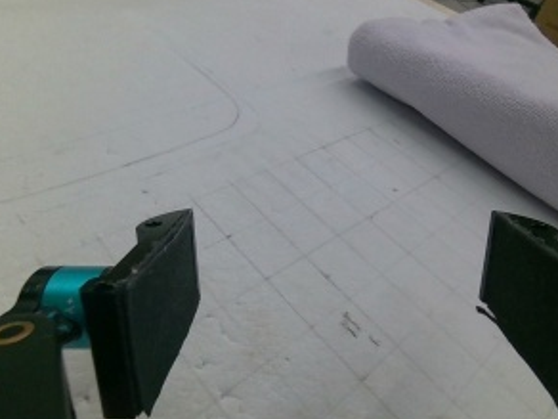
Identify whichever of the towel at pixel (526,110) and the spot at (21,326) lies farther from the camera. That's the towel at pixel (526,110).
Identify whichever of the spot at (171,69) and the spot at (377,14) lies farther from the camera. That's the spot at (377,14).
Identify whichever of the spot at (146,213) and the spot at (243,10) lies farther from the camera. That's the spot at (243,10).
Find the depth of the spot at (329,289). Roughly 15.3cm.
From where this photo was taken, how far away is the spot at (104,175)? The spot at (104,175) sits about 17.5cm away.
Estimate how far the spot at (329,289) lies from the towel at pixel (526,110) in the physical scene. About 13.9cm apart.
